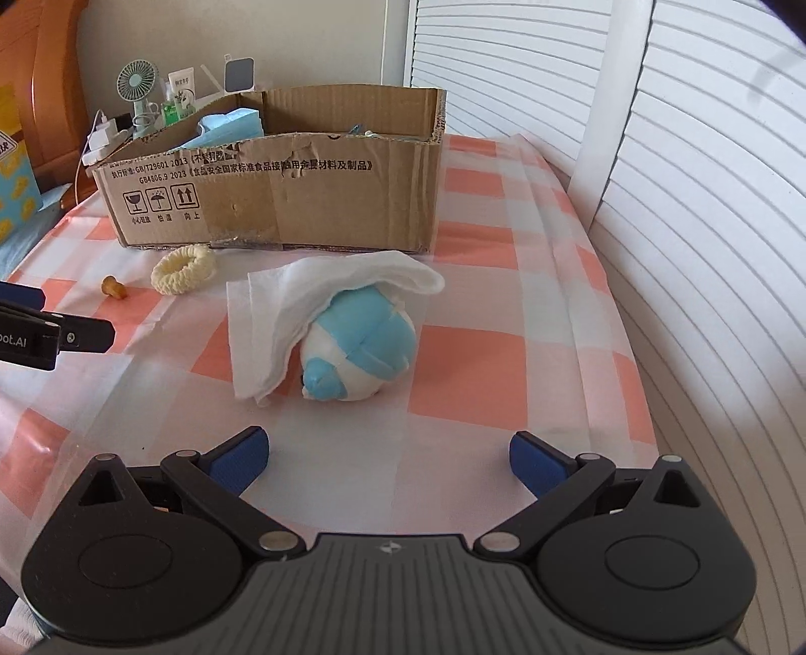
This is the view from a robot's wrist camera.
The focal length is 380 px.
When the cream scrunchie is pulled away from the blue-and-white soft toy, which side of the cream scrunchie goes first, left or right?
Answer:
left
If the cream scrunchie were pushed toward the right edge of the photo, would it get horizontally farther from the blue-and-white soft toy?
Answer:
no
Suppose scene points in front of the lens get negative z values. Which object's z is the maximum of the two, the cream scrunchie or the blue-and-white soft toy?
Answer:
the blue-and-white soft toy
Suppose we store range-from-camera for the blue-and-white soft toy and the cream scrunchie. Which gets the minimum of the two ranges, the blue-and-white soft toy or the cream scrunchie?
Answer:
the blue-and-white soft toy
